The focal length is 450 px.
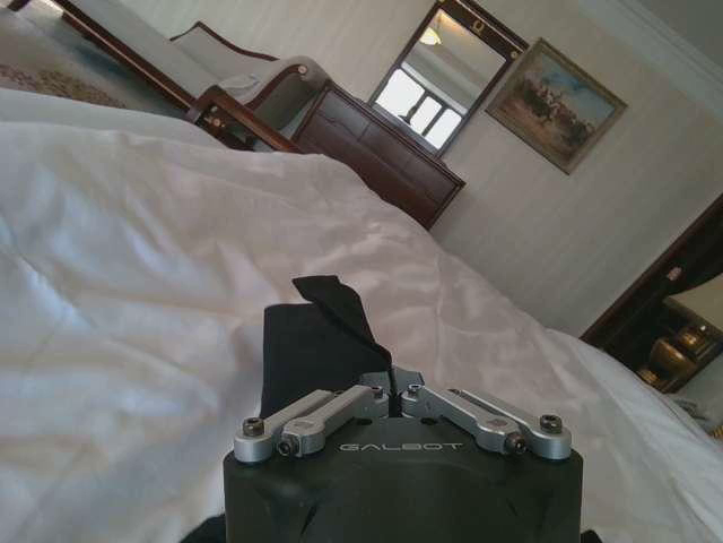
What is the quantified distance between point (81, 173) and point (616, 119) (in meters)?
3.662

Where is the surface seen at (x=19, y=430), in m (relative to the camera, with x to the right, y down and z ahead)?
(-0.154, 0.069, 0.198)

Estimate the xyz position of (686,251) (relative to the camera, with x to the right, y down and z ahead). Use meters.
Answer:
(2.353, -0.185, 3.225)

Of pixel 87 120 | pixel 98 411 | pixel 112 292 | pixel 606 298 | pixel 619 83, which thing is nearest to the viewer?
pixel 98 411

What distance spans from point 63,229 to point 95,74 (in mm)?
3136

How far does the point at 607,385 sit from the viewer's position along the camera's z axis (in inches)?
50.94

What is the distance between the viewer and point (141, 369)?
0.869ft

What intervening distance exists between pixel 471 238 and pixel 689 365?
1694 millimetres

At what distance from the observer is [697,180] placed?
3217 millimetres

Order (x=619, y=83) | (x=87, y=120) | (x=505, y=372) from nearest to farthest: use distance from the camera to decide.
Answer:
1. (x=505, y=372)
2. (x=87, y=120)
3. (x=619, y=83)

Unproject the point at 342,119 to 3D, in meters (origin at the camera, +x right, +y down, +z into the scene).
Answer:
(-0.139, -1.051, 2.970)

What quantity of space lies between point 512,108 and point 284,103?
164.9 cm

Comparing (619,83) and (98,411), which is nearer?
(98,411)

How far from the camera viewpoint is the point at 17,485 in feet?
0.593

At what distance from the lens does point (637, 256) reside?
3.393m

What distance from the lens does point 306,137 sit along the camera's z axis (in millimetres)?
3020

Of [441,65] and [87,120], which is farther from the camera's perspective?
[441,65]

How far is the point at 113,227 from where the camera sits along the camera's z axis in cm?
33.2

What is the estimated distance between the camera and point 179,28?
3390 millimetres

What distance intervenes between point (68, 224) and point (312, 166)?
906 millimetres

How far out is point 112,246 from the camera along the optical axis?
1.066 ft

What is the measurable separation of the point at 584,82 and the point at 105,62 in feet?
11.153

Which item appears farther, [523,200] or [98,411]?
[523,200]
